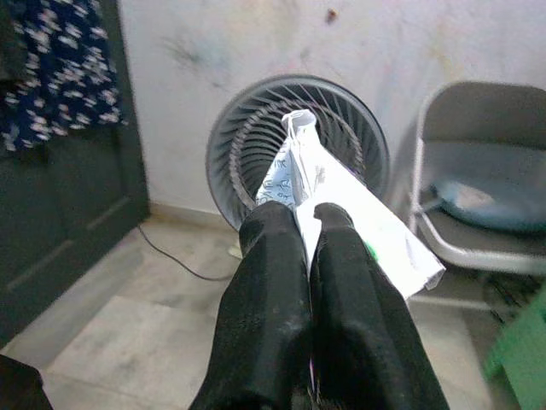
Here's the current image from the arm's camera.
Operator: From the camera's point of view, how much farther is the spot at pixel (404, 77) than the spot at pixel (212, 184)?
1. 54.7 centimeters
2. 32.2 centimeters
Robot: 1. 54.7 centimeters
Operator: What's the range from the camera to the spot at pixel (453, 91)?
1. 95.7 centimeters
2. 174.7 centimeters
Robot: 1. 95.7 centimeters
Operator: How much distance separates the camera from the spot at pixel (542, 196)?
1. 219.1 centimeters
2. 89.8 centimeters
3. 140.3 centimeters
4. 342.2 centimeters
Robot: 2. 89.8 centimeters
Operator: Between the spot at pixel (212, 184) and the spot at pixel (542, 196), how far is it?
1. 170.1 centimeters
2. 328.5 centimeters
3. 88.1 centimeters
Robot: 3. 88.1 centimeters
